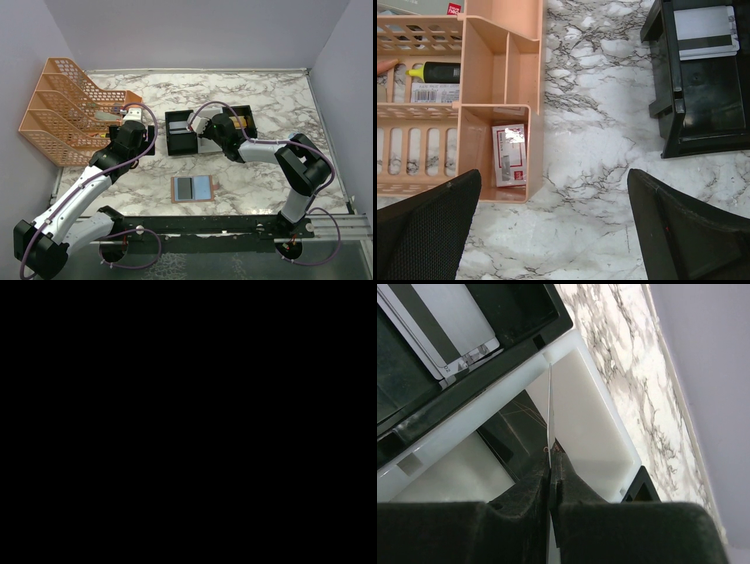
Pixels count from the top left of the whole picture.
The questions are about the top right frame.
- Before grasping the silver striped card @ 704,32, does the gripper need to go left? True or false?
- false
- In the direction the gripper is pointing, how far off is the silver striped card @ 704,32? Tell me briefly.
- 199 mm along the approach axis.
